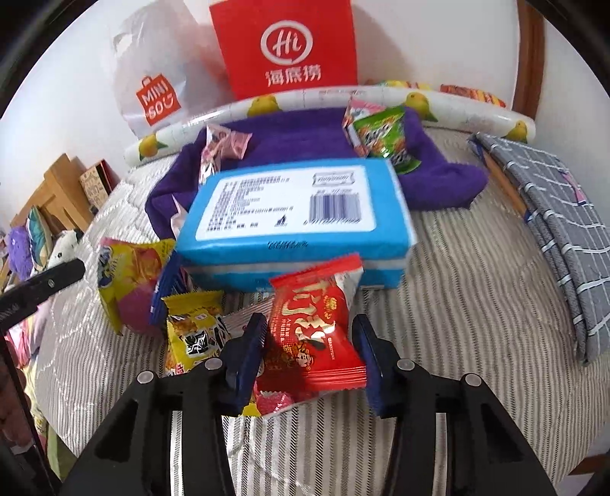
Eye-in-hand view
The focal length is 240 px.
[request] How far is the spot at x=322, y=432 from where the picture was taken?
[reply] About 11.4 centimeters
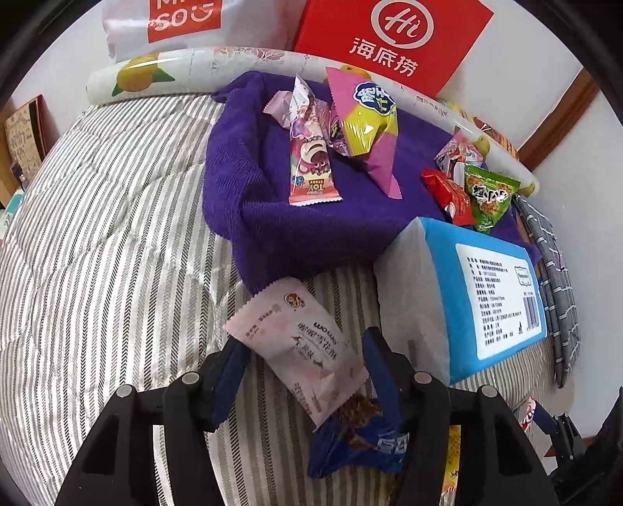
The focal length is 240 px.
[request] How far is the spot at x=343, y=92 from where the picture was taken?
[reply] About 15.1 centimeters
